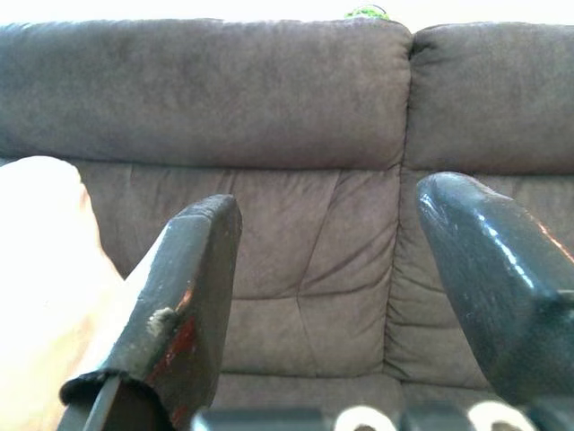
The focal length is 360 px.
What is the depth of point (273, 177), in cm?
53.0
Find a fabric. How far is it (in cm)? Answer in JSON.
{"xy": [288, 94], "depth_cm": 48.0}
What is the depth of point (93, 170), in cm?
53.5
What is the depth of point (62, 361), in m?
0.315
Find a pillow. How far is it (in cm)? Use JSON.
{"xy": [58, 277], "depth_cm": 34.3}
